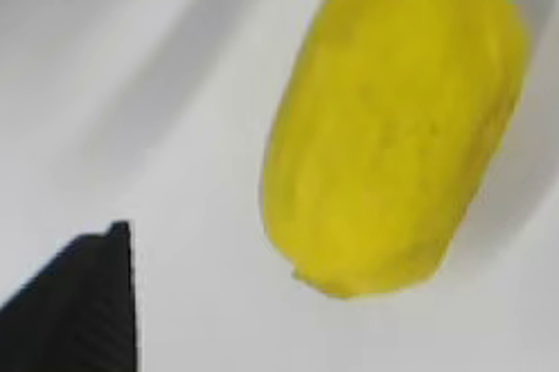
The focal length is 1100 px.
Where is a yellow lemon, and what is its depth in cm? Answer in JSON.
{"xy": [404, 84], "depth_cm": 18.7}
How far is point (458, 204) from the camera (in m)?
0.194
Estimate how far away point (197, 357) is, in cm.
25.3
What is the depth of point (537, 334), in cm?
23.8
